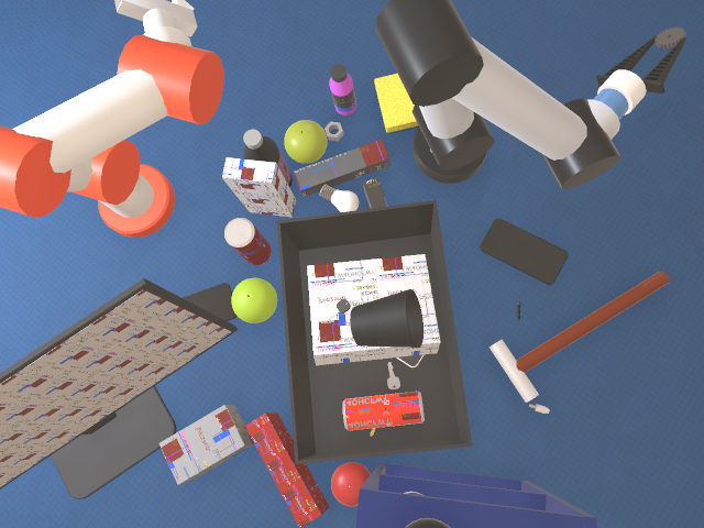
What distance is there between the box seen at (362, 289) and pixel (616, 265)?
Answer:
462 mm
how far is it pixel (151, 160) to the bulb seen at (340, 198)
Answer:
408 mm
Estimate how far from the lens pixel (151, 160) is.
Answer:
1242 mm
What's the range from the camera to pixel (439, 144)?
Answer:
1049 mm
